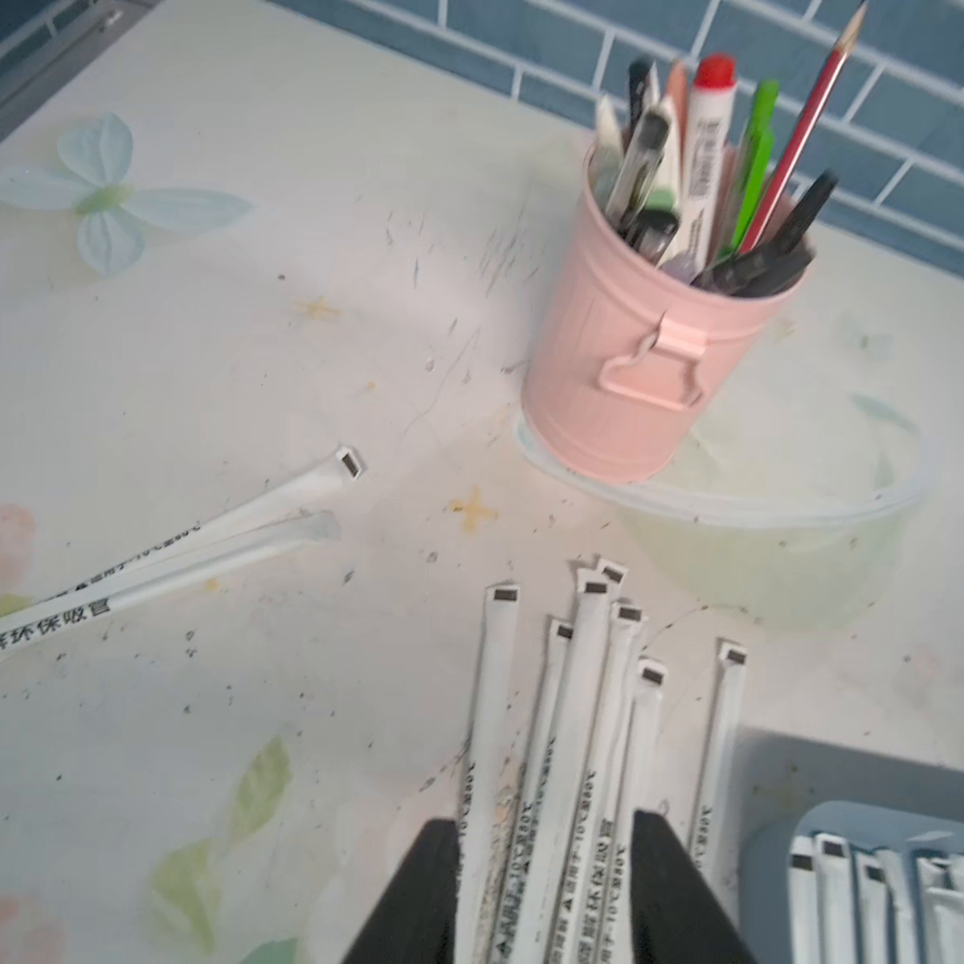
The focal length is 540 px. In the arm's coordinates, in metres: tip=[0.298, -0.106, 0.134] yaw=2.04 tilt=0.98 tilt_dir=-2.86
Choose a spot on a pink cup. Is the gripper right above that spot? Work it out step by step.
Pink cup: pixel (643, 343)
Spot straight below the gripper: (453, 822)
Error right in the image ≈ 0.047 m
Error up in the image ≈ 0.148 m
Image right, in the arm's axes = (cos(yaw), sin(yaw)) = (cos(2.04), sin(2.04)) = (-0.452, 0.892)
Image up, in the arm's axes = (-sin(yaw), cos(yaw)) = (-0.892, -0.452)
Move = error right × image right + error up × image up = 0.047 × (-0.452, 0.892) + 0.148 × (-0.892, -0.452) = (-0.153, -0.025) m
Target = tip + move = (0.298, -0.106) + (-0.153, -0.025) = (0.145, -0.131) m
Length of the move = √((-0.153)² + (-0.025)²) = 0.155 m
Lined up (within 0.02 m)? 0.155 ≥ 0.02, so no
